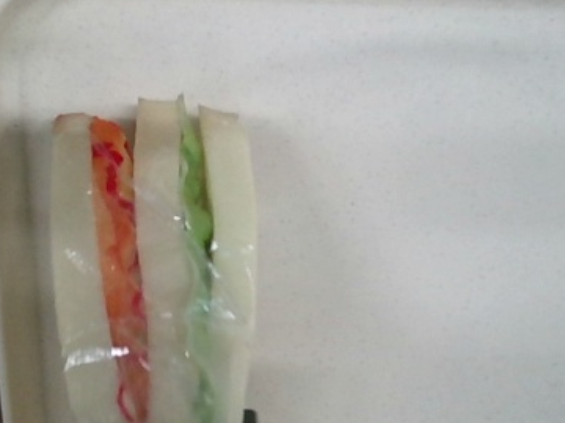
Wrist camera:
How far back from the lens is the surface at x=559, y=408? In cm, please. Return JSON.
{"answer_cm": 21.9}

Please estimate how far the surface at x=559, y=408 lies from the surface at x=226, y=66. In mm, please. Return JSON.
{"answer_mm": 164}

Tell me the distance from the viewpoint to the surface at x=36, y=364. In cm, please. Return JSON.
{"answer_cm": 19.2}

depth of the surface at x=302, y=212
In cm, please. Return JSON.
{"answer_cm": 19.0}

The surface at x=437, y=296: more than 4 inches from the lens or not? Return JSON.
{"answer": true}

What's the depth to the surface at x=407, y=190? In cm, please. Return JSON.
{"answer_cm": 19.3}

